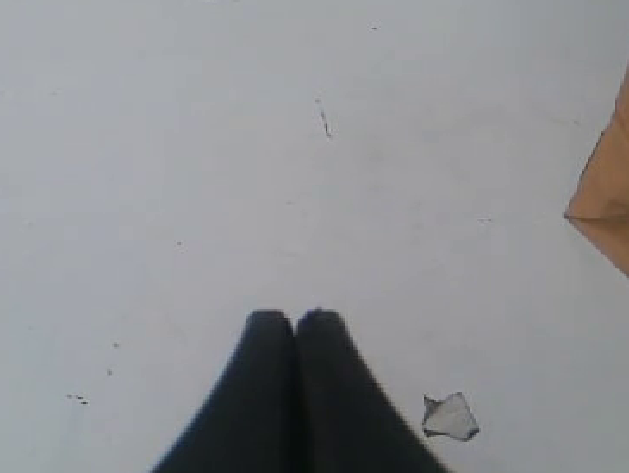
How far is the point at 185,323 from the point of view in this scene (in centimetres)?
35.9

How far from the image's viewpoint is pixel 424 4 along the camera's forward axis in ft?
2.091

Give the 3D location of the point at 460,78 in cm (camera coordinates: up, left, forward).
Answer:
(10.2, -9.5, 54.3)

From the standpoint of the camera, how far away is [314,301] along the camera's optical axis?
37.3cm

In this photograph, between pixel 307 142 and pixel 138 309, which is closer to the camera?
pixel 138 309

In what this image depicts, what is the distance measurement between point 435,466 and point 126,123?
1.408 ft

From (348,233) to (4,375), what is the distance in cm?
16.7

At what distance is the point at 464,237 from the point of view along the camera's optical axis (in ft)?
1.357

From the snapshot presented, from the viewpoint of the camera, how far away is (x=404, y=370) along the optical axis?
1.132 feet

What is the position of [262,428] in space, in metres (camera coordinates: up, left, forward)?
(-0.019, 0.005, 0.087)

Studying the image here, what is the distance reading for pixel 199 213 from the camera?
0.419 meters

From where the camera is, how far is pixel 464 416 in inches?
12.91

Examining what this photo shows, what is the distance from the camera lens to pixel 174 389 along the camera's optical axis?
1.087 ft

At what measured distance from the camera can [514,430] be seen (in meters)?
0.324

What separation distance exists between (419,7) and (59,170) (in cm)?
31.7

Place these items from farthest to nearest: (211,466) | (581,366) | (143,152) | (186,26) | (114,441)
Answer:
1. (186,26)
2. (143,152)
3. (581,366)
4. (114,441)
5. (211,466)

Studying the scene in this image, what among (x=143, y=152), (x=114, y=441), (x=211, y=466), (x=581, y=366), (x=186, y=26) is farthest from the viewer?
(x=186, y=26)

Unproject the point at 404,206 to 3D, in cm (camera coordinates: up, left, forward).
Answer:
(1.5, -4.5, 43.2)

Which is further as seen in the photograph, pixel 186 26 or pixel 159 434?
pixel 186 26

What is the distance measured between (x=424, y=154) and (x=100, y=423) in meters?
0.236

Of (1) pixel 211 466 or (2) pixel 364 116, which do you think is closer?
(1) pixel 211 466

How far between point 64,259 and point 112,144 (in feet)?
0.328

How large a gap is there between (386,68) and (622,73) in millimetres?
154
